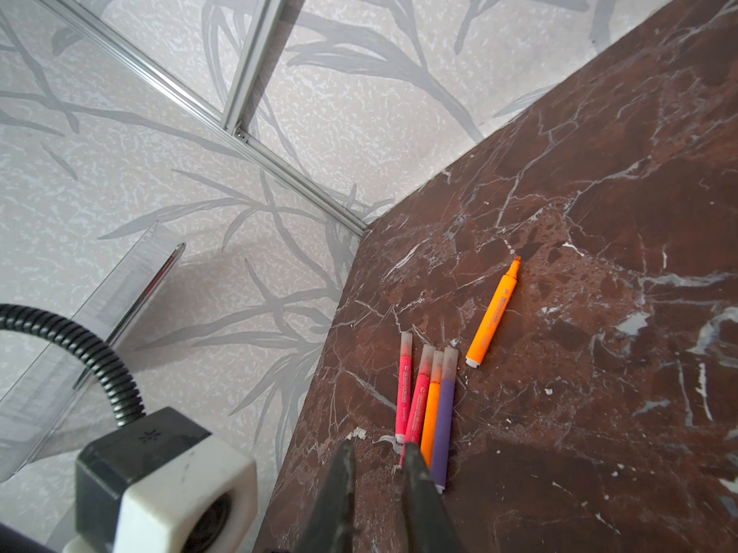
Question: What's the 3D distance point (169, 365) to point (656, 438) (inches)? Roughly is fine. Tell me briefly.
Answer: I get 26 inches.

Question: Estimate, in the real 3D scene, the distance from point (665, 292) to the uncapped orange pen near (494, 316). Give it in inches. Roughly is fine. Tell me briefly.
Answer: Estimated: 5 inches.

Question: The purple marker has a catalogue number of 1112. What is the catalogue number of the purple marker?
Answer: It is 1112.

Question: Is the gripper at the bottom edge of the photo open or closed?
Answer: The gripper is open, with a gap visible between its two fingers.

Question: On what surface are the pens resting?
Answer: The pens are resting on a surface with a marble pattern.

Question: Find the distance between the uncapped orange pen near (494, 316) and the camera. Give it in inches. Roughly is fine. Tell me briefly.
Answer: I'd estimate 13 inches.

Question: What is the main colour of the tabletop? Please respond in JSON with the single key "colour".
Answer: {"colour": "brown"}

